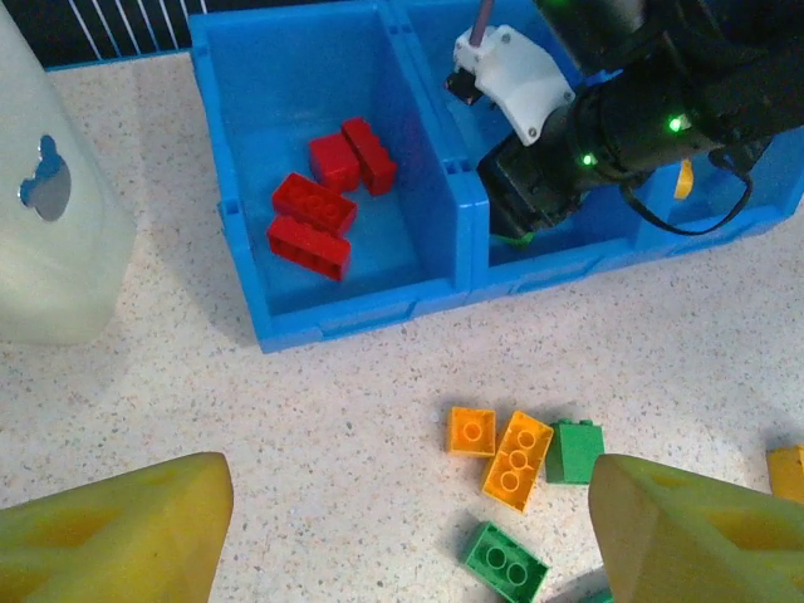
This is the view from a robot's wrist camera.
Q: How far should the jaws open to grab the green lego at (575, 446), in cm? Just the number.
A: 3.7
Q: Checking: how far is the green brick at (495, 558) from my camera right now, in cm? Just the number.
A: 31.8
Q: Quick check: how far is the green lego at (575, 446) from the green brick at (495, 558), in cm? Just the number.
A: 9.2
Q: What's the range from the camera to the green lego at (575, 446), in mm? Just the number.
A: 339
